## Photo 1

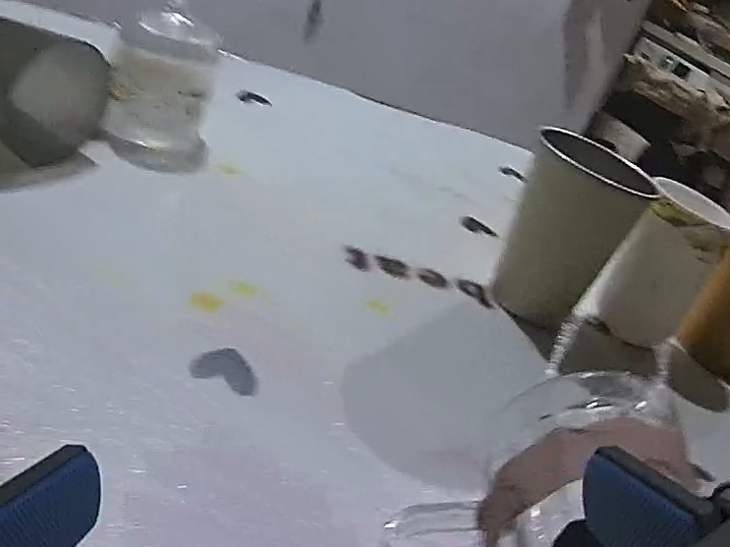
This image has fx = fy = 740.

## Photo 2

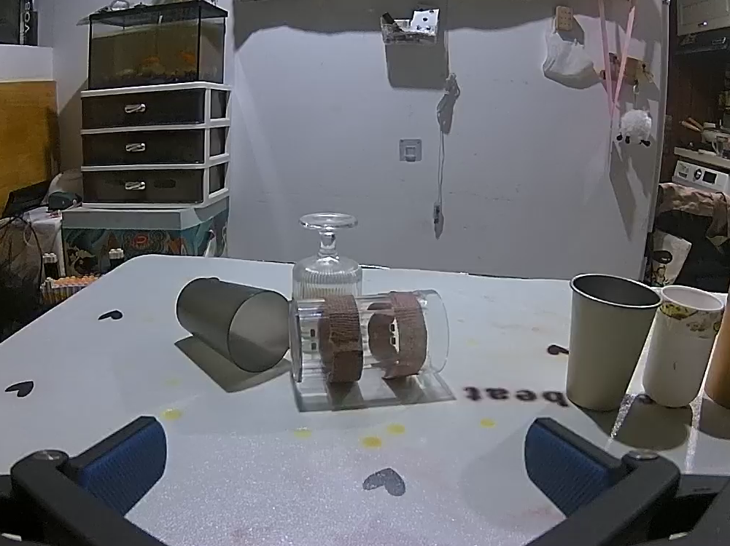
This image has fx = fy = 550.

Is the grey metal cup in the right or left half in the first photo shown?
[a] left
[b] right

[b]

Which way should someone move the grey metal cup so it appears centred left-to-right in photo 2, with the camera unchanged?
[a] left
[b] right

[b]

